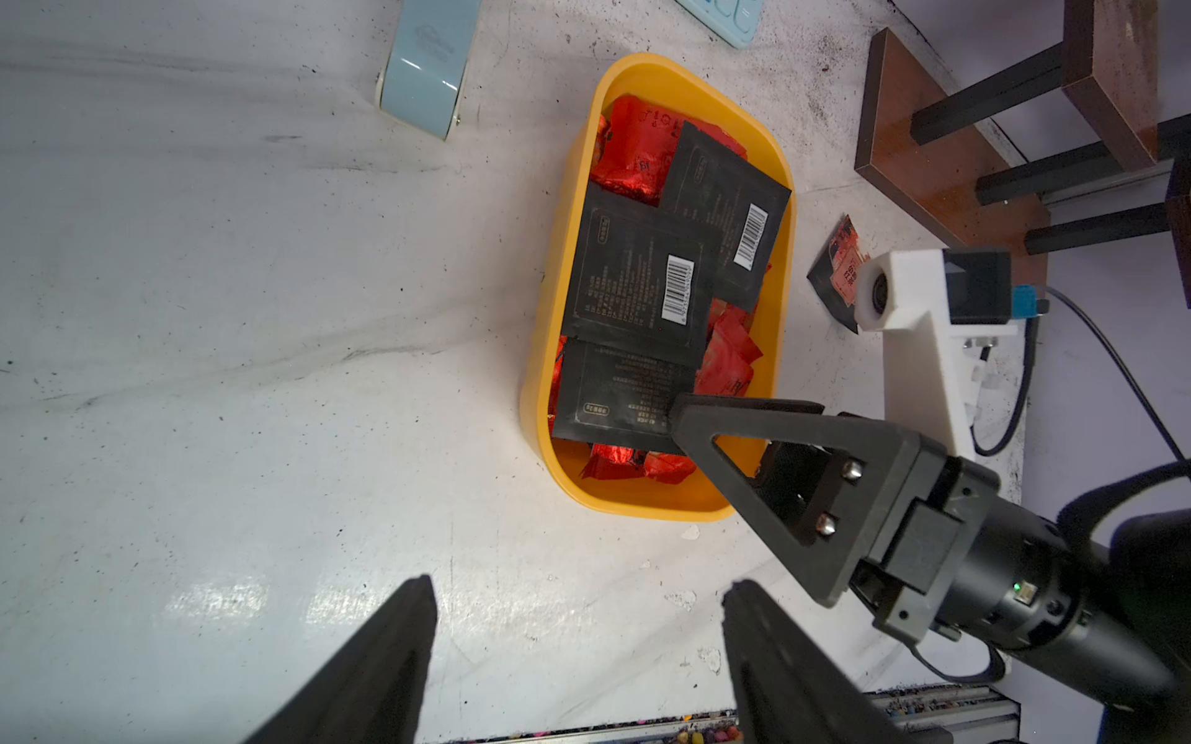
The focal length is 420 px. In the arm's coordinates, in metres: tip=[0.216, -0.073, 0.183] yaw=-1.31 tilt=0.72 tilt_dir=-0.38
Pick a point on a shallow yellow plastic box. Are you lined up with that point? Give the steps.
Shallow yellow plastic box: at (647, 75)
Spot straight below the gripper: (450, 483)
Error right in the image ≈ 0.090 m
Error up in the image ≈ 0.218 m
Image right, in the arm's axes = (cos(yaw), sin(yaw)) = (cos(-1.31), sin(-1.31)) = (0.258, -0.966)
Image up, in the arm's axes = (-sin(yaw), cos(yaw)) = (0.966, 0.258)
Move = error right × image right + error up × image up = 0.090 × (0.258, -0.966) + 0.218 × (0.966, 0.258) = (0.234, -0.031) m
Goal = tip + move = (0.216, -0.073) + (0.234, -0.031) = (0.450, -0.104) m
Distance to move = √(0.234² + (-0.031)²) = 0.236 m
Lined up (within 0.02 m)? 0.236 ≥ 0.02, so no
